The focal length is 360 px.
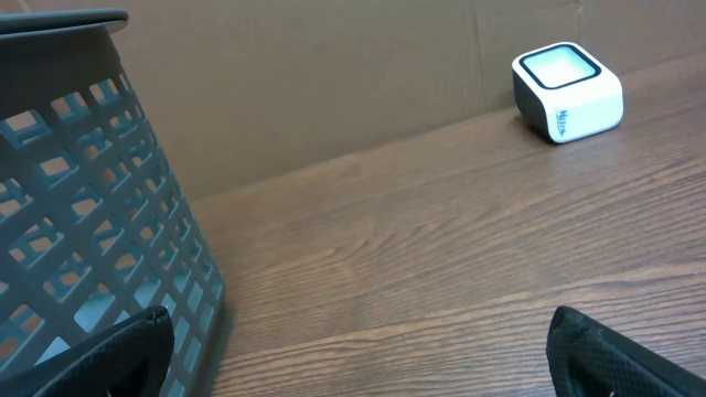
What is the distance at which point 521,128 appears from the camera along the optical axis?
51.0 cm

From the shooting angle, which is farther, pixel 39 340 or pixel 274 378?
pixel 274 378

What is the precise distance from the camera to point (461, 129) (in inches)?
22.35

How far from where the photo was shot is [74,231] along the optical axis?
186mm

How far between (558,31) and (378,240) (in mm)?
430

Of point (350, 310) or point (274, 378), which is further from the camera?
point (350, 310)

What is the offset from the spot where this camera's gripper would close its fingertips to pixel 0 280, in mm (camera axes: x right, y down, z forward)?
(-147, 0, 53)

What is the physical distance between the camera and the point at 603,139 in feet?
1.393

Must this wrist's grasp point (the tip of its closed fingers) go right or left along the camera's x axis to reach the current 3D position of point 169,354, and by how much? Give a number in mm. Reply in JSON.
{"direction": "left", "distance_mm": 49}

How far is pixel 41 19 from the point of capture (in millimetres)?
179

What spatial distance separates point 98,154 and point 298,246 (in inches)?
9.97

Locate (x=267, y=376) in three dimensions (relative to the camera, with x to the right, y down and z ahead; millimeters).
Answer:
(-72, 144, 291)

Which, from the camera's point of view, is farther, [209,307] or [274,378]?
[209,307]

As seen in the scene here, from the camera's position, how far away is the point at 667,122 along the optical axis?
412mm

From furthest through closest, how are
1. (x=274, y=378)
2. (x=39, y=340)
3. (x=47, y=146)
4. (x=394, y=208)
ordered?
(x=394, y=208) > (x=274, y=378) > (x=47, y=146) > (x=39, y=340)

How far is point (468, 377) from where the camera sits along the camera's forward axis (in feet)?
0.789

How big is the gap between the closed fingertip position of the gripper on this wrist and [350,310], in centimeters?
23.7

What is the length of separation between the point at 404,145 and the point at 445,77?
0.124m

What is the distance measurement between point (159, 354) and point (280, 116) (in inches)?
22.20

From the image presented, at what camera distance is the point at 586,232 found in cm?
31.5

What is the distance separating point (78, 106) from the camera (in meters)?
0.209

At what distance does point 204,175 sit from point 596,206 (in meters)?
0.621

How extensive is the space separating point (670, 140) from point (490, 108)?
25.4 cm

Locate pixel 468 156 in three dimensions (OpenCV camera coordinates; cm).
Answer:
(15.5, -6.1, 49.1)

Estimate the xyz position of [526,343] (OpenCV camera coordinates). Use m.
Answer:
(0.120, 0.100, 0.248)

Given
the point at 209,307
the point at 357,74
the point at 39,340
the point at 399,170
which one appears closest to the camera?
the point at 39,340

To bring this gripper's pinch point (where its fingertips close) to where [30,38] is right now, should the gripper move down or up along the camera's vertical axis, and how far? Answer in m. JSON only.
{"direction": "up", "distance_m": 0.113}
